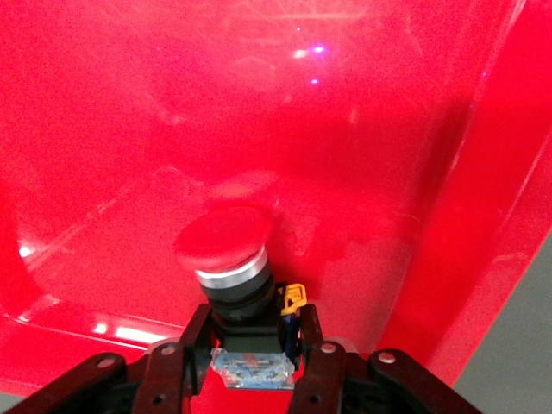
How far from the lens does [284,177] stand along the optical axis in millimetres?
134

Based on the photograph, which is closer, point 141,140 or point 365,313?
point 141,140

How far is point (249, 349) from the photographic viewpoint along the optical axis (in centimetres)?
12.8

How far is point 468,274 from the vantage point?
11.9 cm

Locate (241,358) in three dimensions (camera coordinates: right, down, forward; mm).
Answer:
(-15, 58, 131)

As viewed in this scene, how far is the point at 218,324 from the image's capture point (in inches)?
5.07

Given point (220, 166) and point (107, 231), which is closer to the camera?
point (220, 166)

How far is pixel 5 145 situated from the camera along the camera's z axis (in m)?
0.144

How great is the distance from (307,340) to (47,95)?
0.139 metres

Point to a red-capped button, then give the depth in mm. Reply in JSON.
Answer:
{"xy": [232, 269], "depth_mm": 118}

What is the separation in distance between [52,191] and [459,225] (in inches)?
6.83

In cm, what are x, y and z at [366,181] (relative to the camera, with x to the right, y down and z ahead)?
(3.4, -1.1, 13.0)

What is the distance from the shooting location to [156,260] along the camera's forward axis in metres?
0.163

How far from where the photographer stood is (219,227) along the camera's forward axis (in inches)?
5.03

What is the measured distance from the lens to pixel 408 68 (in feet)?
0.359

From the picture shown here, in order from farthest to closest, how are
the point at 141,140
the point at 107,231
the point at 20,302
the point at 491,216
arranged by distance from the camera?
the point at 20,302, the point at 107,231, the point at 141,140, the point at 491,216

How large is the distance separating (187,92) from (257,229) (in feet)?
0.186
